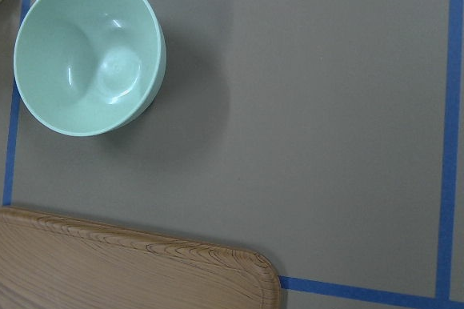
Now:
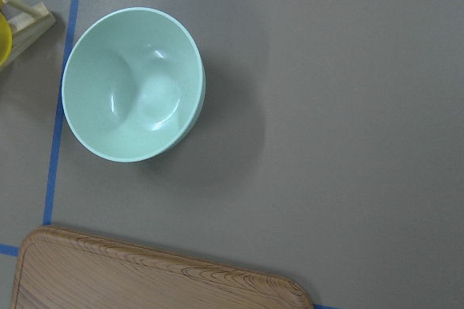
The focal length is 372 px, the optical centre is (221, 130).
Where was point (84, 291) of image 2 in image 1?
[46, 272]
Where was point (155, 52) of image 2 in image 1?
[113, 21]
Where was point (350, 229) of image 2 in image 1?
[315, 199]
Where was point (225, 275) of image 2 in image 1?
[189, 250]
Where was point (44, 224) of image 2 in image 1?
[4, 205]
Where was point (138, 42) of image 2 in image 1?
[96, 11]
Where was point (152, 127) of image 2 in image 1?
[113, 101]
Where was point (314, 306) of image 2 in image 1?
[280, 277]
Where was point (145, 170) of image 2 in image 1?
[107, 146]
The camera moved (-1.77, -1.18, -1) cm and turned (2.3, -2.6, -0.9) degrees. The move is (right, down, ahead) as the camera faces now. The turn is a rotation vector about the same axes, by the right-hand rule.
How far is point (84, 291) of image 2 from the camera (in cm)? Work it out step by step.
In image 1: (46, 272)
Lens distortion: small
With the camera's turn undone = (46, 272) rotated by (-2.3, 2.6, 0.9) degrees = (61, 284)
Shift in x = 61 − 84 = -23 px
Pixels from centre = 61 − 221 = -160 px
Depth = (focal length × move right − pixels from centre × move ahead) ÷ shift = (372 × (-1.77) − (-160) × (-1)) ÷ (-23) = (-658.44 − 160) ÷ (-23) = -818.44 ÷ (-23) = 35.6 cm
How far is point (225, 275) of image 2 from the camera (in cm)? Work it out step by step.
In image 1: (189, 250)
Lens distortion: small
With the camera's turn undone = (189, 250) rotated by (-2.3, 2.6, 0.9) degrees = (204, 266)
Shift in x = 204 − 225 = -21 px
Pixels from centre = 204 − 221 = -17 px
Depth = (focal length × move right − pixels from centre × move ahead) ÷ shift = (372 × (-1.77) − (-17) × (-1)) ÷ (-21) = (-658.44 − 17) ÷ (-21) = -675.44 ÷ (-21) = 32.2 cm
